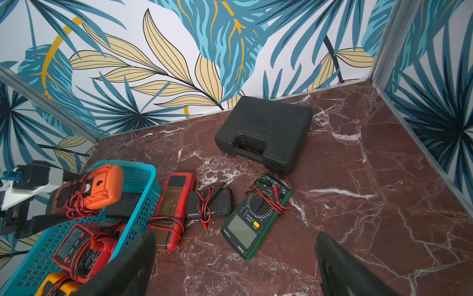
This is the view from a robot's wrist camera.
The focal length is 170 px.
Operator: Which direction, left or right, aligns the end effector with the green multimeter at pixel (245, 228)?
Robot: It's right for the green multimeter at pixel (245, 228).
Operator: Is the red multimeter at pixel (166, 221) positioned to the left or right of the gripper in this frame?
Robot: left
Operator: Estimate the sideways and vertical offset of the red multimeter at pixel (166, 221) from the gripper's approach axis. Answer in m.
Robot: Move 0.165 m to the left and 0.250 m down.
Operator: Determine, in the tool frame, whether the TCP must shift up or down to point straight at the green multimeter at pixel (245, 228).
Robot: You'd move down.
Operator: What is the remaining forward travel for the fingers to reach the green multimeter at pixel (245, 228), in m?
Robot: It's 0.189 m.
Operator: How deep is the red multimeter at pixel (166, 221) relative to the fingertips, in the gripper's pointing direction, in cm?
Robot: About 22.5 cm.
